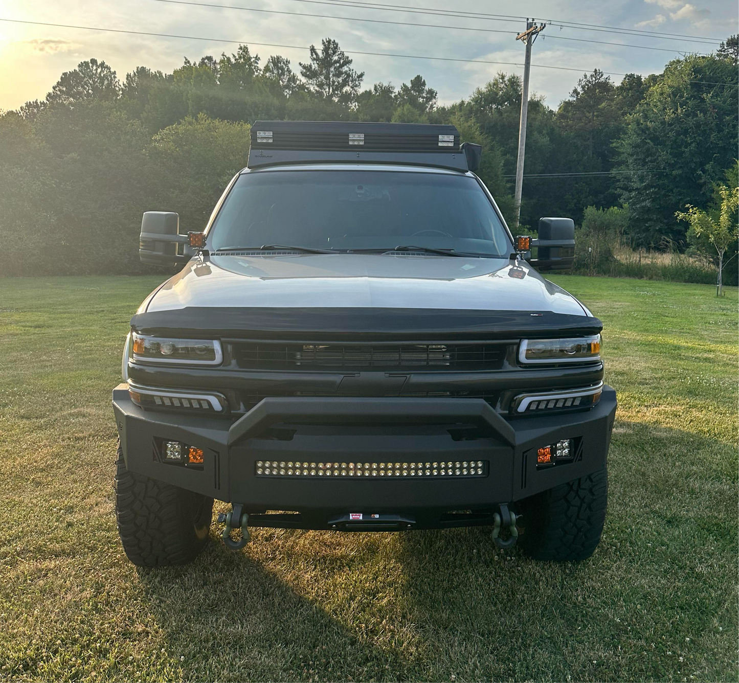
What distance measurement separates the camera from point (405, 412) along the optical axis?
7.51ft

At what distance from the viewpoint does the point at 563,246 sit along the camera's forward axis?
402cm

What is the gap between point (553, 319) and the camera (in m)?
2.52

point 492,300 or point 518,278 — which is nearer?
point 492,300

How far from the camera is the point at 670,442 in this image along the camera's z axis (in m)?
5.17

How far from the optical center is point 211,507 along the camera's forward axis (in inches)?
129

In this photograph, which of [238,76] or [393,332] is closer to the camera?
[393,332]

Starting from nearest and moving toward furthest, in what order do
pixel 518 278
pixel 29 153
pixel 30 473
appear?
pixel 518 278 < pixel 30 473 < pixel 29 153

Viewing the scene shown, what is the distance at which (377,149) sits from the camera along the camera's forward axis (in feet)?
16.8

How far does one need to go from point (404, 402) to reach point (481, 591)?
117cm

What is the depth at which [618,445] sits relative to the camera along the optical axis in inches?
201

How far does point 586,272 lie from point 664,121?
1884 cm

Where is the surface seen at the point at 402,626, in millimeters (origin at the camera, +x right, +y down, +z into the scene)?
(134, 1171, 2686)

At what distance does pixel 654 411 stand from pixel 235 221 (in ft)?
14.3

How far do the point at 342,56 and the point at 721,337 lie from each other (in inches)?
2591

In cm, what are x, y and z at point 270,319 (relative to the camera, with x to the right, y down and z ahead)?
(-36, -8, 238)

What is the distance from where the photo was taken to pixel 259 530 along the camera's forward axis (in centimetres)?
357

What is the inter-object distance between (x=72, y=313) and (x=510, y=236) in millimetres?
12054

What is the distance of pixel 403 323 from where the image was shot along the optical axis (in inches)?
93.3

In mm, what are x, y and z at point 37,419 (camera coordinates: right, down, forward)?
(-2852, 675, 5621)

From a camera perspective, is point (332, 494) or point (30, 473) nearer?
point (332, 494)

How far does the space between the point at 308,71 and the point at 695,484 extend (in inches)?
2816

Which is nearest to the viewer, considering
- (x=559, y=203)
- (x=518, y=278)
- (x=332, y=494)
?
(x=332, y=494)
